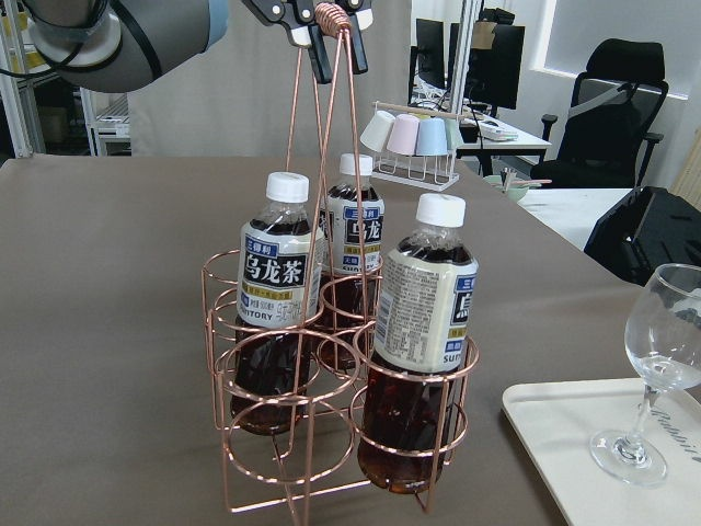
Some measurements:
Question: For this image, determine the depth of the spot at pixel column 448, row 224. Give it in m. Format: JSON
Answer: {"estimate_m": 0.32}

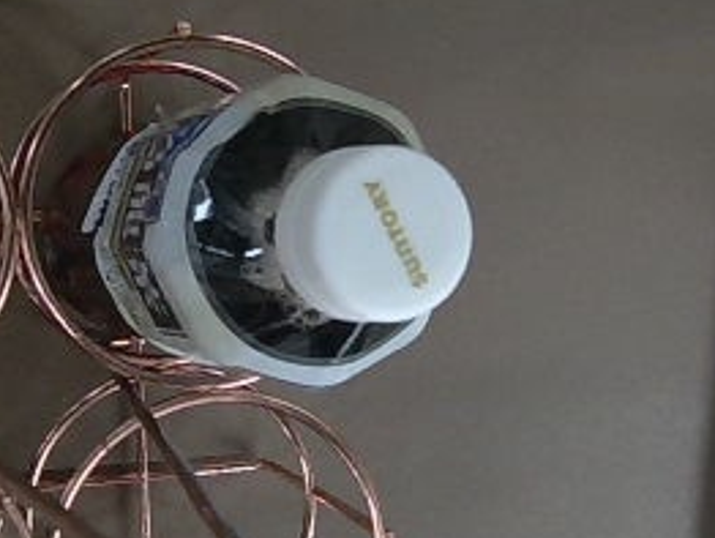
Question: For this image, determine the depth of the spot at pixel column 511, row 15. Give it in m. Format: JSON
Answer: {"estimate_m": 0.44}

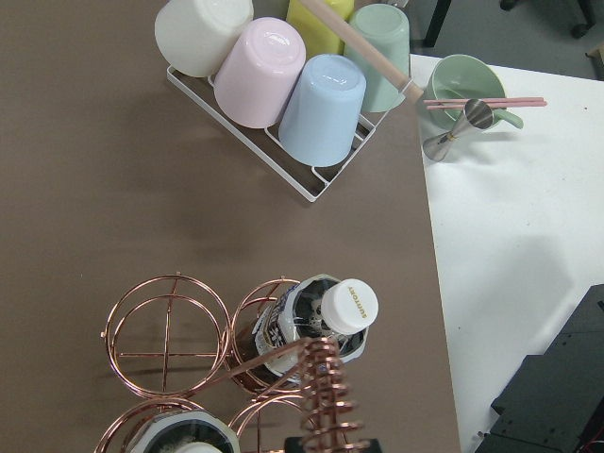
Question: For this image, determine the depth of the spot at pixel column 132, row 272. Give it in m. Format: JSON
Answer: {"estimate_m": 0.44}

